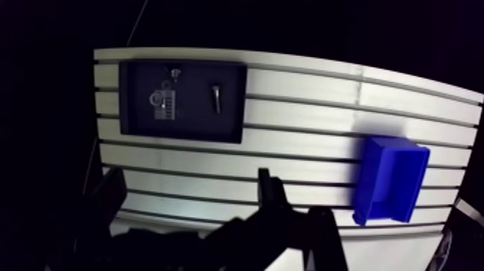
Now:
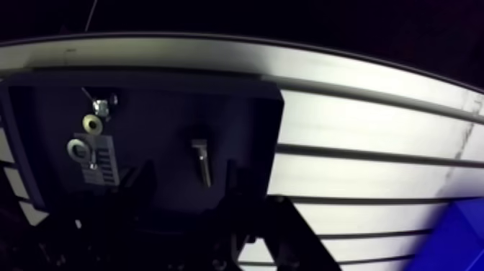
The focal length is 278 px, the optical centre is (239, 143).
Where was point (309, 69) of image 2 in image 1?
[262, 59]
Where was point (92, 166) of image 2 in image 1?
[163, 106]
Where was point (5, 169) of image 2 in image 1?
[98, 119]
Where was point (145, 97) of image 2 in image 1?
[193, 71]
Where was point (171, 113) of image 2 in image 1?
[205, 78]
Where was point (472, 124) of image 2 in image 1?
[360, 82]
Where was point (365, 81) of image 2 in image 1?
[289, 62]
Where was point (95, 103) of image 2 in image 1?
[172, 70]
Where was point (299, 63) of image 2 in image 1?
[258, 56]
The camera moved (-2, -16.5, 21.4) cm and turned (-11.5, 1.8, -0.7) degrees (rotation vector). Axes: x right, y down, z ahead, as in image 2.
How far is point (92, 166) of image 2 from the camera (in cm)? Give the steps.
Match in image 1: (163, 106)
Lens distortion: too large to triangulate
Depth by eye ≈ 19.7 cm
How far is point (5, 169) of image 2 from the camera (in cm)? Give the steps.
Match in image 1: (98, 119)
Lens distortion: too large to triangulate
Depth by eye ≈ 22.0 cm
